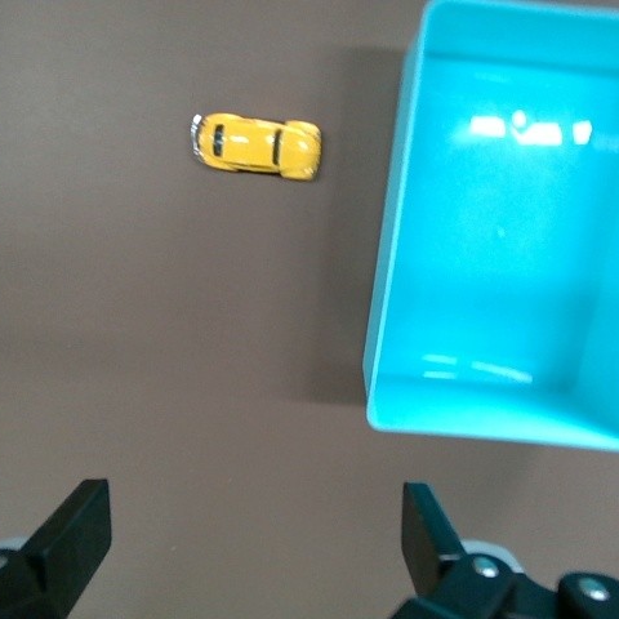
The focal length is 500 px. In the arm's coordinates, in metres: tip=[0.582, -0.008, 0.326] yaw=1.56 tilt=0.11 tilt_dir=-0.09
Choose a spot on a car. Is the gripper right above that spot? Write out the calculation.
Car: pixel (258, 146)
Where the gripper would land: (281, 296)
Offset right in the image ≈ -0.016 m
Offset up in the image ≈ 0.137 m
Image right, in the arm's axes = (cos(yaw), sin(yaw)) = (cos(1.56), sin(1.56)) = (0.011, 1.000)
Image up, in the arm's axes = (-sin(yaw), cos(yaw)) = (-1.000, 0.011)
Move = offset right × image right + offset up × image up = -0.016 × (0.011, 1.000) + 0.137 × (-1.000, 0.011) = (-0.137, -0.014) m
New position = tip + move = (0.582, -0.008) + (-0.137, -0.014) = (0.445, -0.022) m
Length of the move = √((-0.137)² + (-0.014)²) = 0.138 m
Lined up (within 0.02 m)? 0.138 ≥ 0.02, so no
